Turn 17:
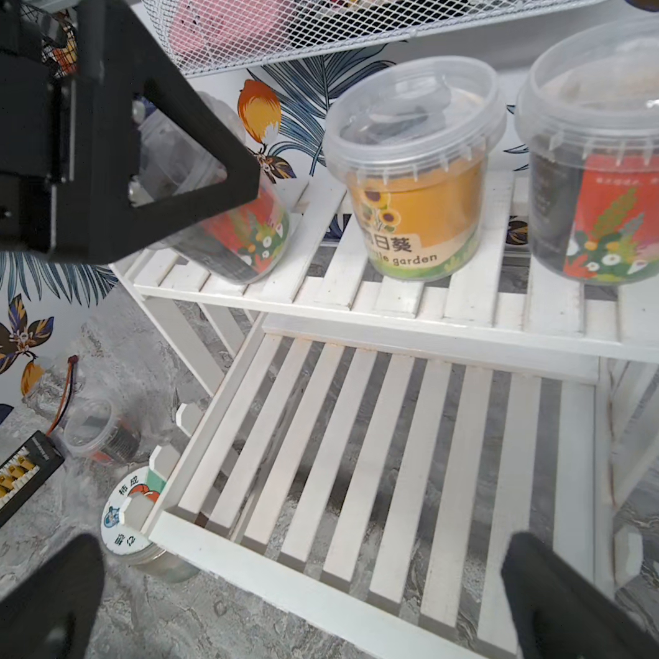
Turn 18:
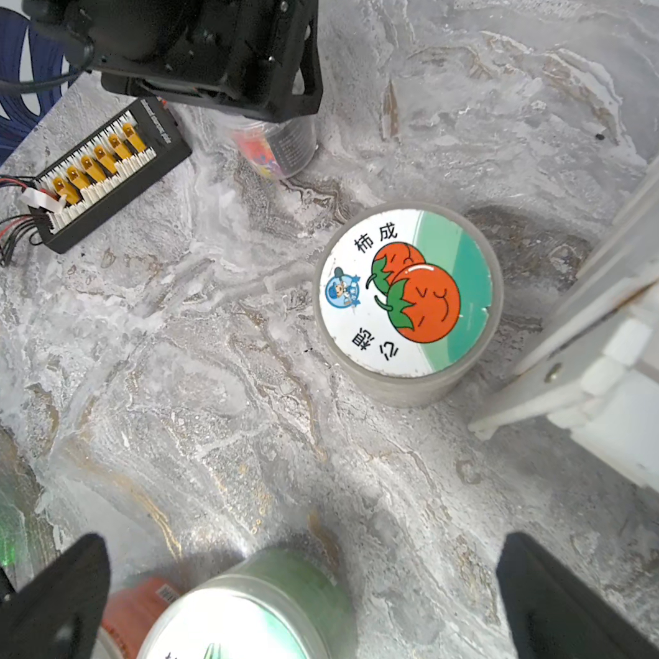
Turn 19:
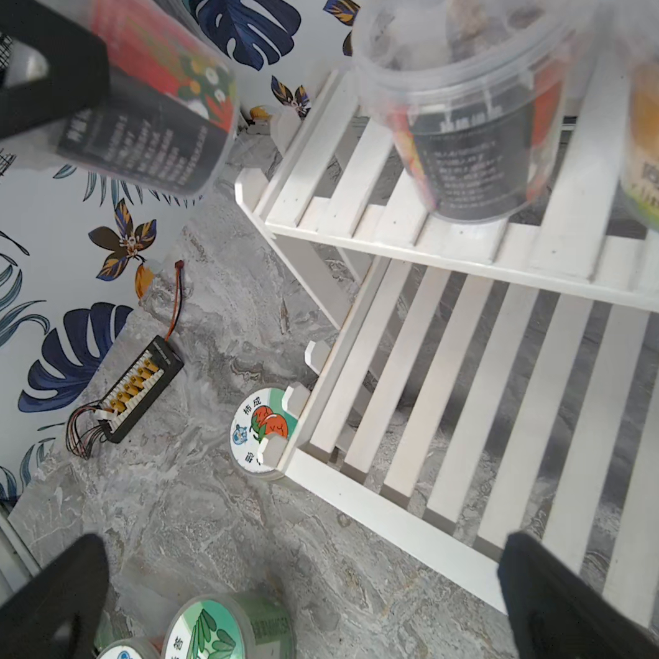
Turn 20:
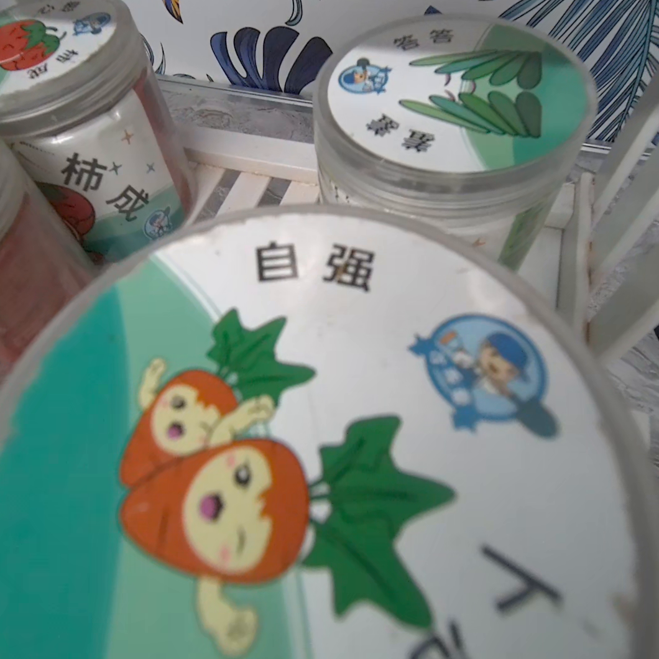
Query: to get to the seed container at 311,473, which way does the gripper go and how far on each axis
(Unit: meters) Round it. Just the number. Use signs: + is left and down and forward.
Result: +0.00, -0.04, -0.01
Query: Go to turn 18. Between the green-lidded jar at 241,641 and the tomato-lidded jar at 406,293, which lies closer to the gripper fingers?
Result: green-lidded jar
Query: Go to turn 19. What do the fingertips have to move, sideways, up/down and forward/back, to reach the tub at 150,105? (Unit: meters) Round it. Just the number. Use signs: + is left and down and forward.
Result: +0.05, -0.09, +0.09
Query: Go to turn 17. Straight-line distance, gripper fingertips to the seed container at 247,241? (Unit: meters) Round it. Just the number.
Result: 0.15
